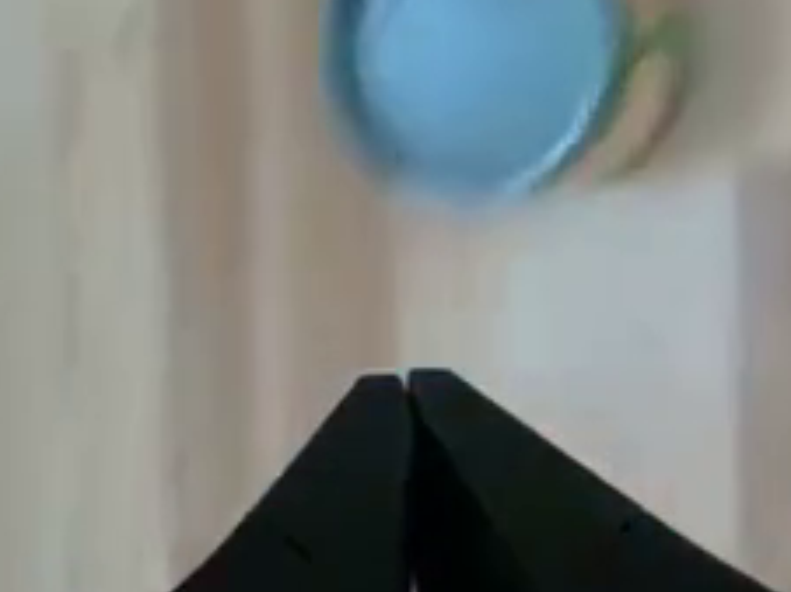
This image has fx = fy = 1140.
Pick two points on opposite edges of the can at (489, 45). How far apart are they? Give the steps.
Real span ~ 8.4 cm
Opposite edges: (323, 45), (687, 45)
Apparent span = 687 - 323 = 364 px
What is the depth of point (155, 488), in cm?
35.8
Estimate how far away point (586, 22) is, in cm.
21.5
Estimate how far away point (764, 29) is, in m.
0.25
